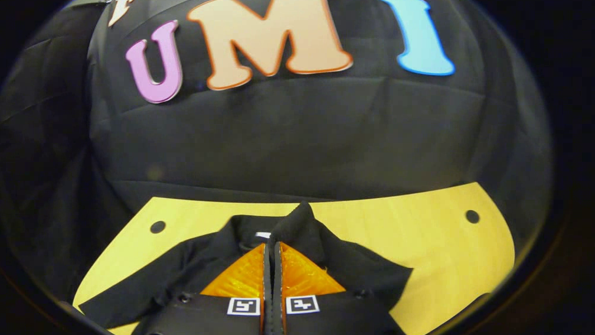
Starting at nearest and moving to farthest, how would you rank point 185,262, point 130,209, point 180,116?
point 185,262 → point 180,116 → point 130,209

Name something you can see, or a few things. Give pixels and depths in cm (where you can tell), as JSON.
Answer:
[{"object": "sleeve", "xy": [365, 269]}, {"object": "cuff", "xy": [104, 310]}, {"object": "collar", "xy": [247, 228], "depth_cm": 39.3}]

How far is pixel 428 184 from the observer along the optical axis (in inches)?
19.47

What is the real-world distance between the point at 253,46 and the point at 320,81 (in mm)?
185

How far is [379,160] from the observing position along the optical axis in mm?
488

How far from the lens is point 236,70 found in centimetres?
40.7

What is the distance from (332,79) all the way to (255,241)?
43.8 centimetres

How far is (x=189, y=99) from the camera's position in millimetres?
451

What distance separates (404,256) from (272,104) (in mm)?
485

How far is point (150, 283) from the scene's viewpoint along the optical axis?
21.7 cm

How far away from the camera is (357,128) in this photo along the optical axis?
1.507ft

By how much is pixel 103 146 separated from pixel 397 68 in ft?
3.644

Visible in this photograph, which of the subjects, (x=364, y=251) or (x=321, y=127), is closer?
(x=364, y=251)

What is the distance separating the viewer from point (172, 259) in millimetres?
286

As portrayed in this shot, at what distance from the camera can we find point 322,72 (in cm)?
40.4

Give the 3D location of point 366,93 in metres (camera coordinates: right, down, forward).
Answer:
(0.170, -0.198, 0.416)

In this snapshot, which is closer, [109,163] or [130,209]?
[109,163]

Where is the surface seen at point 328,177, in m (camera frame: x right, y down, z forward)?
(0.086, 0.029, 0.528)
